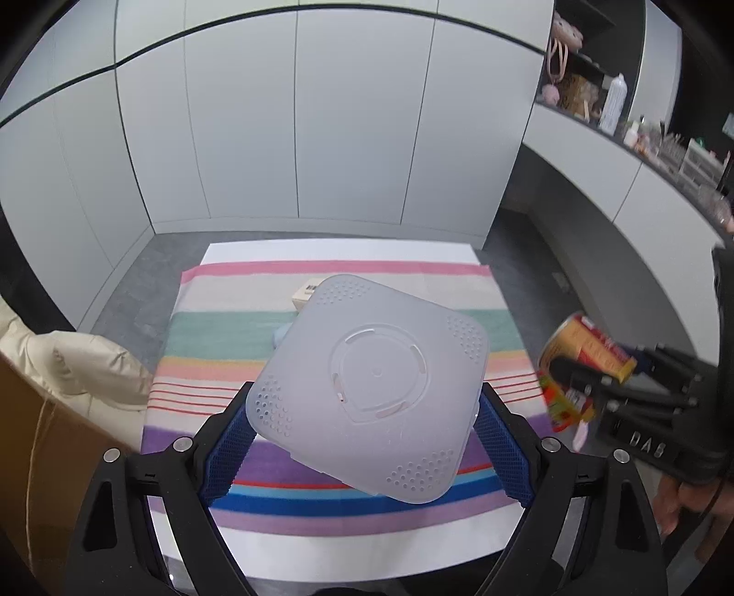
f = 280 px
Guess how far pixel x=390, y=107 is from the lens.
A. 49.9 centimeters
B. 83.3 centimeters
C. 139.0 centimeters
B. 83.3 centimeters
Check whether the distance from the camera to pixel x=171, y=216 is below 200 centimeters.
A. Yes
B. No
A. Yes
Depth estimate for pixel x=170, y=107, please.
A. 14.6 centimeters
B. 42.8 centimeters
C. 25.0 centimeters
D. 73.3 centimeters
D. 73.3 centimeters
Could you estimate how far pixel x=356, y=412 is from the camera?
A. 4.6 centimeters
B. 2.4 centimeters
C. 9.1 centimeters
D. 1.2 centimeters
C. 9.1 centimeters
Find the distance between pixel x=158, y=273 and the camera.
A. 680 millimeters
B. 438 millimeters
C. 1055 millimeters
C. 1055 millimeters
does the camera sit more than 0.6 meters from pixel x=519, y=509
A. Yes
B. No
B. No
